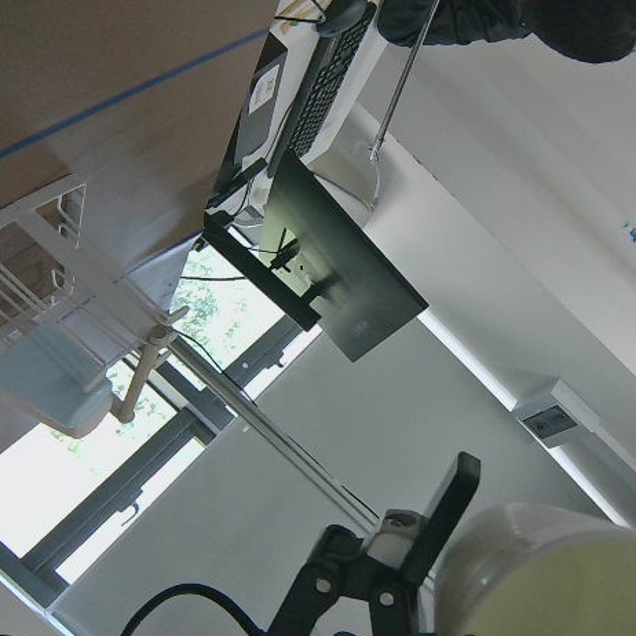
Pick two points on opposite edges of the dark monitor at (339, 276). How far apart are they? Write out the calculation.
Physical span ≈ 30.9 cm
Edges: (270, 197), (390, 333)
Apparent span = sqrt((390 - 270)^2 + (333 - 197)^2) = 181 px
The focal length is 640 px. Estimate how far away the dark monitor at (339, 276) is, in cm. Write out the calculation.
Depth = focal length * physical span / apparent span = 640 * 30.9 / 181 = 109.3 cm
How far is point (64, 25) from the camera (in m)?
0.441
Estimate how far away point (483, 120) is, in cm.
247.3
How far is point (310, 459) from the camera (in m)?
1.309
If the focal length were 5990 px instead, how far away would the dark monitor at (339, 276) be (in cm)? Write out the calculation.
Depth = focal length * physical span / apparent span = 5990 * 30.9 / 181 = 1022.6 cm
